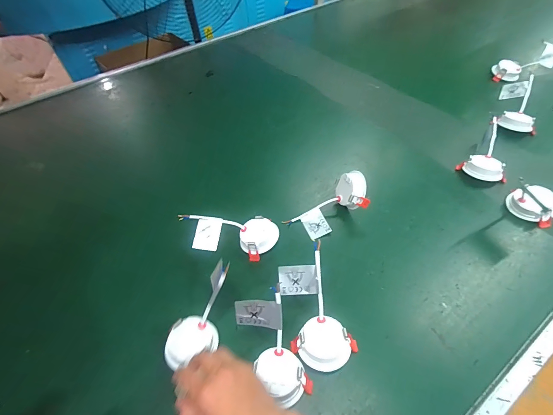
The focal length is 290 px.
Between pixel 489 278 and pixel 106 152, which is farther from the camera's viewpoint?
pixel 106 152

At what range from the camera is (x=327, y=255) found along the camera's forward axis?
513 millimetres

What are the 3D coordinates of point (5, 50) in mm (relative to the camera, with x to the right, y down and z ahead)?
(-1743, -1014, 1886)

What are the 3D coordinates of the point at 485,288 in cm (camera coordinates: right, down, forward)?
(32.5, 12.6, 45.5)

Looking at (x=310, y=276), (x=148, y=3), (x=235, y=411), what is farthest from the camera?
(x=148, y=3)

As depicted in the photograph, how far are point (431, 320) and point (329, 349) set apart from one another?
0.17 m

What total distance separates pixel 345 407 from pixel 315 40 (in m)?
1.43

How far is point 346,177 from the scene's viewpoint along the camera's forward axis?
1.789 ft

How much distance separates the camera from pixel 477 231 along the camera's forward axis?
522 millimetres

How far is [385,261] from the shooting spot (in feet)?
1.63

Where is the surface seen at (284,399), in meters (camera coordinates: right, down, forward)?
(0.010, 0.230, 0.351)

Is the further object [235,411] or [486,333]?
[486,333]

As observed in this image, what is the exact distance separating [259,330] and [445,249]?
0.34m

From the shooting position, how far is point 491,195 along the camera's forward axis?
1.877 ft

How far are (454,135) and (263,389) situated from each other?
2.261ft

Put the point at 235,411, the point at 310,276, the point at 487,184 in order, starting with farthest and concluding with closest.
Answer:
the point at 487,184 → the point at 310,276 → the point at 235,411

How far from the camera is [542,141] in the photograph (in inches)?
25.87

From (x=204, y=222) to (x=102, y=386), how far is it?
0.894 ft

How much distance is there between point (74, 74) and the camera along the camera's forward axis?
1778mm

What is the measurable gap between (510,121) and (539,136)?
73 mm

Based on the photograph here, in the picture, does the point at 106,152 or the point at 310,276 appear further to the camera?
the point at 106,152

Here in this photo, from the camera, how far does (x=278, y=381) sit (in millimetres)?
367

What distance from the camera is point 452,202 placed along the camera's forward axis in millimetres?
575
